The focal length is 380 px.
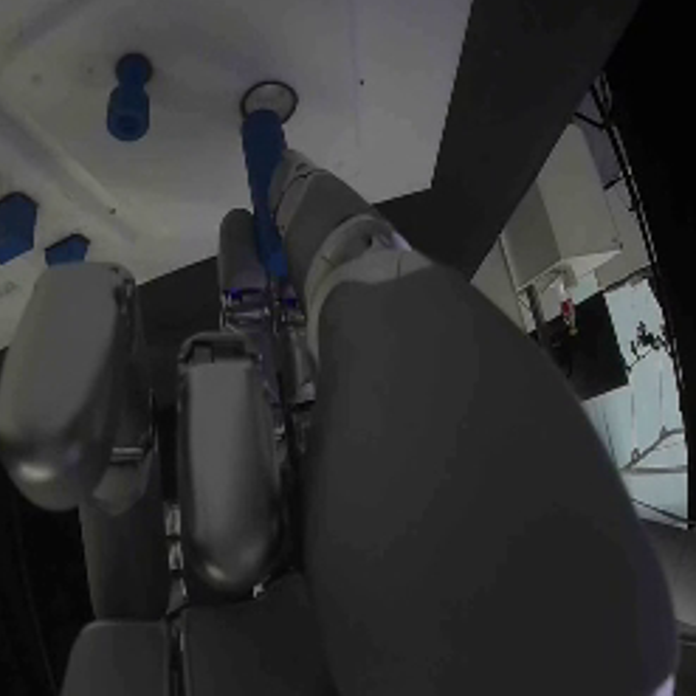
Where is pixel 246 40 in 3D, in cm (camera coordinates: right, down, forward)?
(-3.4, -7.8, 10.4)

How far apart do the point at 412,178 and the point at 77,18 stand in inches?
7.32

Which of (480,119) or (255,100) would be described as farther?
(480,119)

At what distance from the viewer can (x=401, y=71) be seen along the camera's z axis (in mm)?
141

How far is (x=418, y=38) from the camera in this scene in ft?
0.42

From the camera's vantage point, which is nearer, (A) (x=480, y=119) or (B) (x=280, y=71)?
(B) (x=280, y=71)

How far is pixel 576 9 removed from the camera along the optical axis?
12.3 cm

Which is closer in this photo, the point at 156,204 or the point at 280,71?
the point at 280,71

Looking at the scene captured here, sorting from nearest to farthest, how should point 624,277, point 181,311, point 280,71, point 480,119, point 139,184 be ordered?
point 280,71
point 139,184
point 480,119
point 181,311
point 624,277

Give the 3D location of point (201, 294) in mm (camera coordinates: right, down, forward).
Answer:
(-114, -33, 282)

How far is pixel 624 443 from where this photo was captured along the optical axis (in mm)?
2735

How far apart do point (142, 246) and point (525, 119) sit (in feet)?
0.75

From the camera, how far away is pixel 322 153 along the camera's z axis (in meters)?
0.17

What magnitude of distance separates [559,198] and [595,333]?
1.614ft

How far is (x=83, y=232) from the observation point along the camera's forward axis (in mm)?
156

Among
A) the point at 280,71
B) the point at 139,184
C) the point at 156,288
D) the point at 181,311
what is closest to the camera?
the point at 280,71

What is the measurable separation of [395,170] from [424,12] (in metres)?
0.09

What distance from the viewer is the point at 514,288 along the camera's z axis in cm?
150.8

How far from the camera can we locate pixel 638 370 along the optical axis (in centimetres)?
261.7

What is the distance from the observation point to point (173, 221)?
0.594ft

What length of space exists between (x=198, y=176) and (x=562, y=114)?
20.9cm

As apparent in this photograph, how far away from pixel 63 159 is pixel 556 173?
1.63 metres

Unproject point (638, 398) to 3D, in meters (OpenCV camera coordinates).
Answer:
(2.467, 0.364, 2.641)
